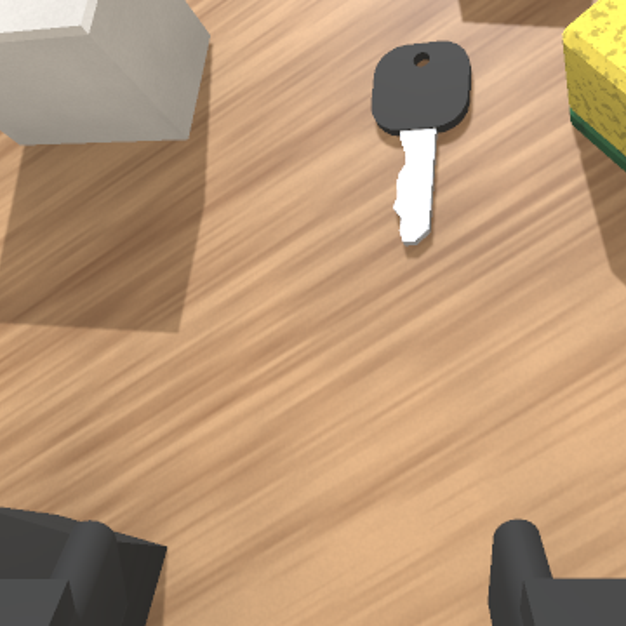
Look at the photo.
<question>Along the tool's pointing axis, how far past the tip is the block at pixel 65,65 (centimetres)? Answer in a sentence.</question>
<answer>Depth-wise, along the approach, the block at pixel 65,65 lies in front of the fingers by 7.6 centimetres.</answer>
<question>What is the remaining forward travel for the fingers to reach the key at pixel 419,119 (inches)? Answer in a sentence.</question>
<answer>The remaining forward travel before the fingers are even with the key at pixel 419,119 is 3.0 inches.</answer>
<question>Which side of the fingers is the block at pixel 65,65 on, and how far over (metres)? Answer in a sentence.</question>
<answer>The left-right offset of the block at pixel 65,65 with respect to the end effector is 0.057 metres to the left.</answer>
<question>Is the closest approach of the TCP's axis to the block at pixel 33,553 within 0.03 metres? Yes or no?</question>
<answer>no</answer>
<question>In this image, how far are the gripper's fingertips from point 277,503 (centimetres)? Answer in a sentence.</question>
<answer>The distance separating point 277,503 from the fingertips is 2.7 centimetres.</answer>
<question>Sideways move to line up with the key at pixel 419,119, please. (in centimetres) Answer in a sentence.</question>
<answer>The arm's lateral step to align the jaws with the key at pixel 419,119 is 2.4 centimetres to the right.</answer>
